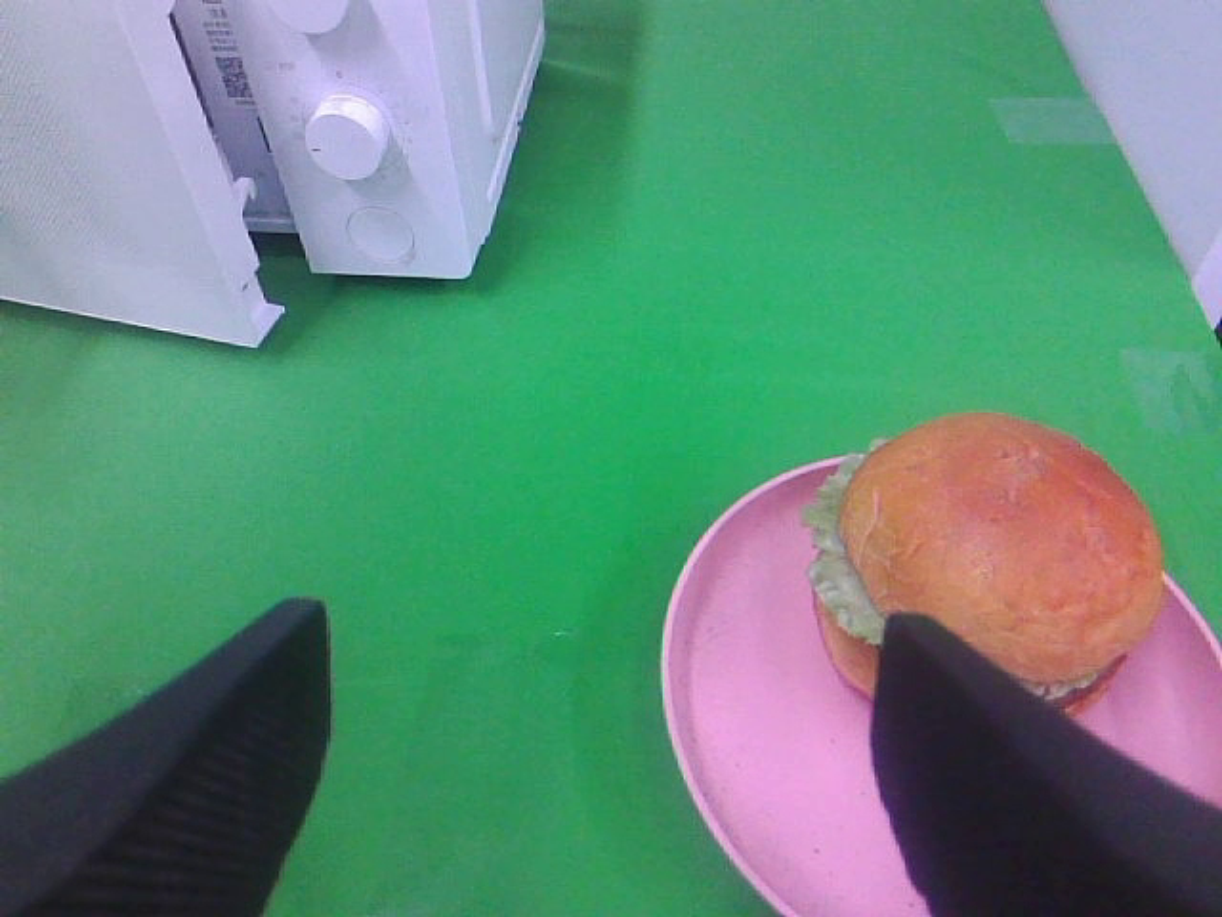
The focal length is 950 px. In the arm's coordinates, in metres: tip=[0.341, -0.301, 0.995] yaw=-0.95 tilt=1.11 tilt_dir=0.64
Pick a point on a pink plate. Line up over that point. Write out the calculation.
Pink plate: pixel (770, 734)
Going straight down, the gripper lands: below the picture
Gap right in the picture ≈ 0.058 m
Gap up in the picture ≈ 0.100 m
Picture right, in the arm's axes = (cos(yaw), sin(yaw)) = (cos(-0.95), sin(-0.95)) = (0.582, -0.813)
Picture up, in the arm's axes = (-sin(yaw), cos(yaw)) = (0.813, 0.582)
Move = gap right × picture right + gap up × picture up = 0.058 × (0.582, -0.813) + 0.100 × (0.813, 0.582) = (0.115, 0.011) m
New position = tip + move = (0.341, -0.301) + (0.115, 0.011) = (0.456, -0.290) m
Distance to move = √(0.115² + 0.011²) = 0.116 m
Lined up before the move (within 0.02 m)? 0.116 ≥ 0.02, so no
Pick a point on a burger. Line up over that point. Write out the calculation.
Burger: pixel (982, 524)
Going straight down, the gripper lands: below the picture
Gap right in the picture ≈ 0.116 m
Gap up in the picture ≈ 0.123 m
Picture right, in the arm's axes = (cos(yaw), sin(yaw)) = (cos(-0.95), sin(-0.95)) = (0.582, -0.813)
Picture up, in the arm's axes = (-sin(yaw), cos(yaw)) = (0.813, 0.582)
Move = gap right × picture right + gap up × picture up = 0.116 × (0.582, -0.813) + 0.123 × (0.813, 0.582) = (0.168, -0.023) m
New position = tip + move = (0.341, -0.301) + (0.168, -0.023) = (0.509, -0.324) m
Distance to move = √(0.168² + (-0.023)²) = 0.170 m
Lined up before the move (within 0.02 m)? 0.170 ≥ 0.02, so no
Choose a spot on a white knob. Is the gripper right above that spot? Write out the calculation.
White knob: pixel (346, 132)
Going straight down, the gripper lands: below the picture
Gap right in the picture ≈ -0.120 m
Gap up in the picture ≈ 0.340 m
Picture right, in the arm's axes = (cos(yaw), sin(yaw)) = (cos(-0.95), sin(-0.95)) = (0.582, -0.813)
Picture up, in the arm's axes = (-sin(yaw), cos(yaw)) = (0.813, 0.582)
Move = gap right × picture right + gap up × picture up = -0.120 × (0.582, -0.813) + 0.340 × (0.813, 0.582) = (0.207, 0.295) m
New position = tip + move = (0.341, -0.301) + (0.207, 0.295) = (0.548, -0.006) m
Distance to move = √(0.207² + 0.295²) = 0.360 m
Lined up (within 0.02 m)? 0.360 ≥ 0.02, so no
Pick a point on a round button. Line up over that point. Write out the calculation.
Round button: pixel (379, 230)
Going straight down, the gripper lands: below the picture
Gap right in the picture ≈ -0.120 m
Gap up in the picture ≈ 0.355 m
Picture right, in the arm's axes = (cos(yaw), sin(yaw)) = (cos(-0.95), sin(-0.95)) = (0.582, -0.813)
Picture up, in the arm's axes = (-sin(yaw), cos(yaw)) = (0.813, 0.582)
Move = gap right × picture right + gap up × picture up = -0.120 × (0.582, -0.813) + 0.355 × (0.813, 0.582) = (0.219, 0.304) m
New position = tip + move = (0.341, -0.301) + (0.219, 0.304) = (0.560, 0.003) m
Distance to move = √(0.219² + 0.304²) = 0.375 m
Lined up before the move (within 0.02 m)? 0.375 ≥ 0.02, so no
